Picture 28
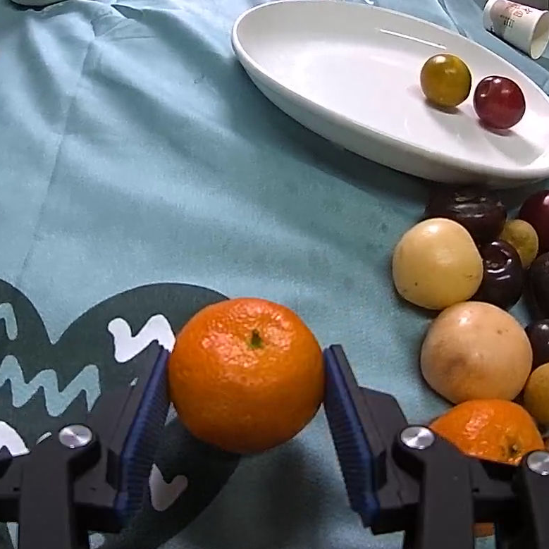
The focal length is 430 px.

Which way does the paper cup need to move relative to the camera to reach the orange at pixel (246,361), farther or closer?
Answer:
closer
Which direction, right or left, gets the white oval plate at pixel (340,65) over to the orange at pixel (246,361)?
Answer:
left
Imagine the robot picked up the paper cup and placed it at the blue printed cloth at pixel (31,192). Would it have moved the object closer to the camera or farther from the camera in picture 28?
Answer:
closer
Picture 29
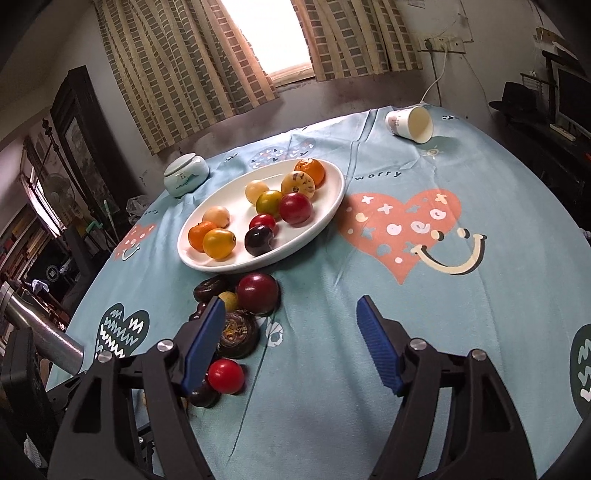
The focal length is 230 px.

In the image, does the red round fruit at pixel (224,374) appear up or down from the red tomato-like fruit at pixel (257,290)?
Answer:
down
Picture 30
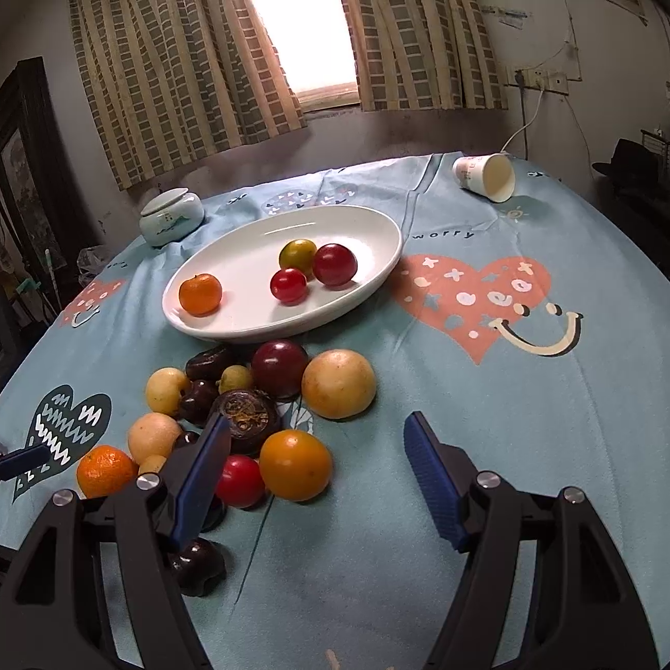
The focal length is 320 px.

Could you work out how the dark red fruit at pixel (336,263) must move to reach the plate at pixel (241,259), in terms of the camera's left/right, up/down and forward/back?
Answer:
11.4 cm to the left / 3.6 cm up / 12.0 cm forward
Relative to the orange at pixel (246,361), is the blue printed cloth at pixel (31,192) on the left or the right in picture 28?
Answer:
left
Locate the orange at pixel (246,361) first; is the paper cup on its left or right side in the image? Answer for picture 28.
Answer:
right
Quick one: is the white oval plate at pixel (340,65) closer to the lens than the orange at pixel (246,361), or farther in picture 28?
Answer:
farther
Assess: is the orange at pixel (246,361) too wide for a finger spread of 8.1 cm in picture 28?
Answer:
no
